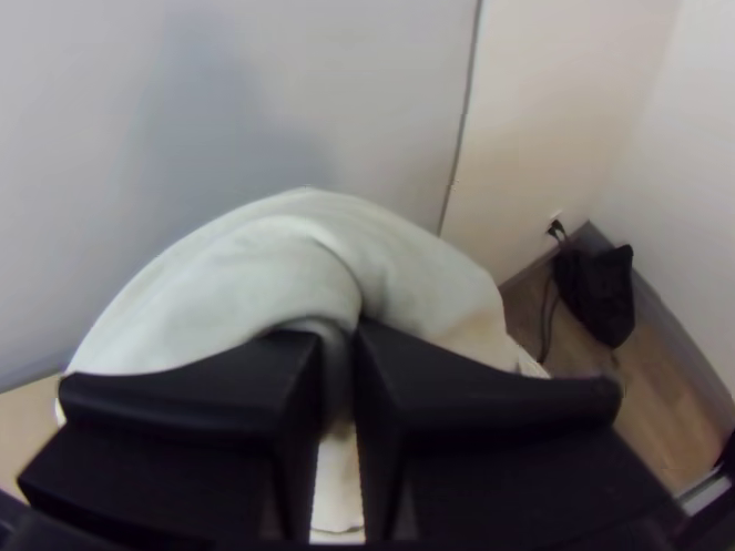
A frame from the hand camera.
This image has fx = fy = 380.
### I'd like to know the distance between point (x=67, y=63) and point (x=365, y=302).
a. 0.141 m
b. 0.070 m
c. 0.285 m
c

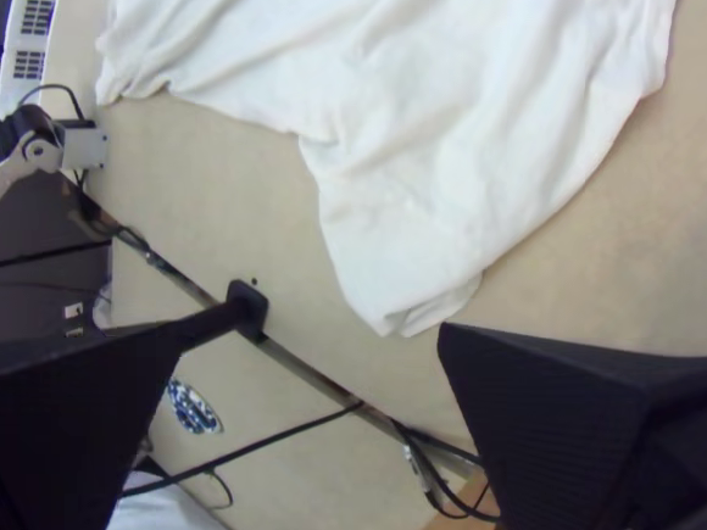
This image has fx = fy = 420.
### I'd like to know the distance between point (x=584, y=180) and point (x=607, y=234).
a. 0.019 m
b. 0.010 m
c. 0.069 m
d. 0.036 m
d

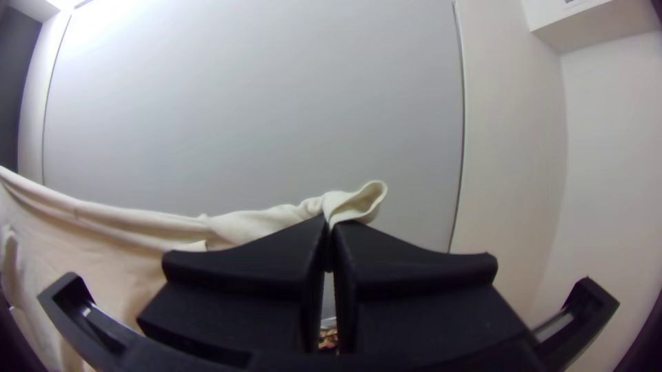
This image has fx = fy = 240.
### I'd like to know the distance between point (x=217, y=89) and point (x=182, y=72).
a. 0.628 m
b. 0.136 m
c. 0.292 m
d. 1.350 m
b

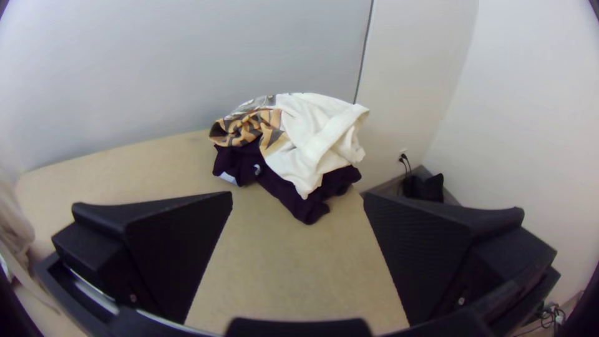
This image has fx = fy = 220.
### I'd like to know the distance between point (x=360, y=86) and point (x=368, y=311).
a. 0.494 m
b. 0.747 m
b

